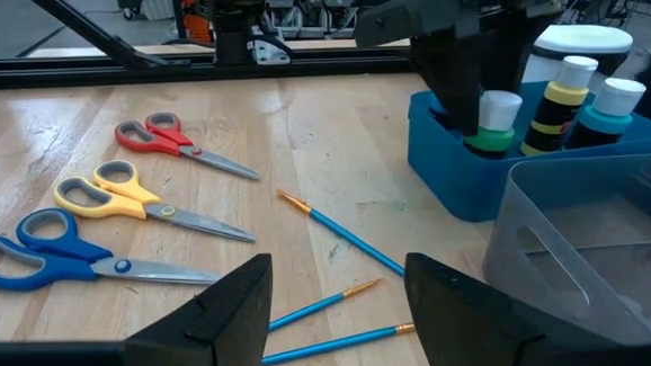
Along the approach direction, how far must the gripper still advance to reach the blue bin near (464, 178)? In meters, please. 0.181
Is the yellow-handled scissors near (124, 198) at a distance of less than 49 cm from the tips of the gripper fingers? Yes
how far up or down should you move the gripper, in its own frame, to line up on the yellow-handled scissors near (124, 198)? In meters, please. down 0.049
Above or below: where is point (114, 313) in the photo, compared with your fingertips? Below
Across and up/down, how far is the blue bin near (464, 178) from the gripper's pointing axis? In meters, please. right 0.116, down 0.025
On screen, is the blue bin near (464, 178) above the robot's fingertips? Yes
